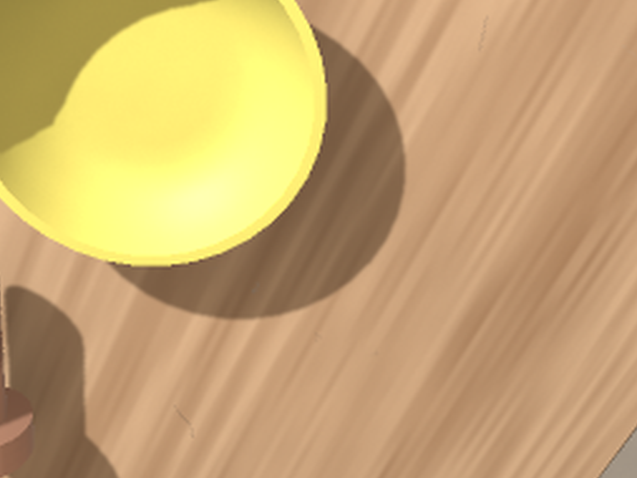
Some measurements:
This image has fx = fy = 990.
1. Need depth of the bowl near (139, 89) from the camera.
10.0 inches
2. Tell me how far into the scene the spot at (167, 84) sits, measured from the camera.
10.0 inches
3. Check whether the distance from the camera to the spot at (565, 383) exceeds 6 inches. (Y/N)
Y
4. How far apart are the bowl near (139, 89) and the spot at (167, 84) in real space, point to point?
0.3 inches
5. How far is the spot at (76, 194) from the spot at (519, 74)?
4.7 inches
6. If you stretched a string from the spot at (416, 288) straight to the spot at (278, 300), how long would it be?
1.6 inches
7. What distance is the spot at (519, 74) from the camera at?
10.2 inches
